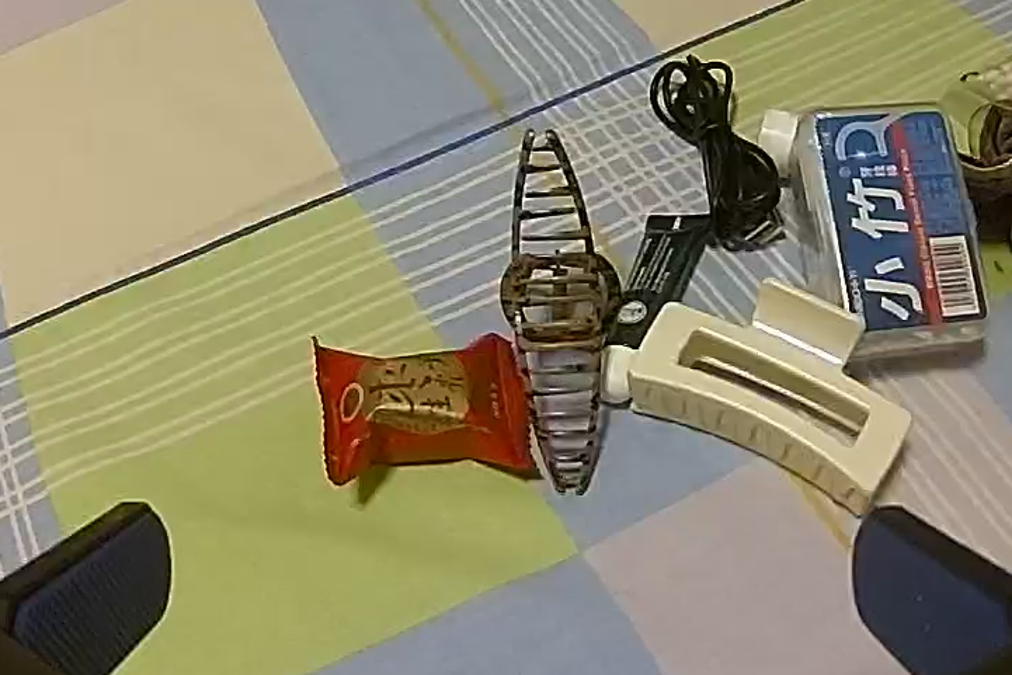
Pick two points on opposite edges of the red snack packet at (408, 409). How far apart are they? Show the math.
True size ~ 6.4 cm
Edges: (321, 413), (527, 404)
Size in the image = sqrt((527 - 321)**2 + (413 - 404)**2) = 206 px
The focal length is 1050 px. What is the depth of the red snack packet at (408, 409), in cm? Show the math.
Distance from the camera = focal length * true size / size in the image = 1050 * 6.4 / 206 = 32.6 cm
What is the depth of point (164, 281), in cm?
37.3
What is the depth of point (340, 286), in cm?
37.1
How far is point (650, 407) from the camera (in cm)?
33.1
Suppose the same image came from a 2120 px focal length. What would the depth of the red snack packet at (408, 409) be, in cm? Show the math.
Distance from the camera = focal length * true size / size in the image = 2120 * 6.4 / 206 = 65.9 cm
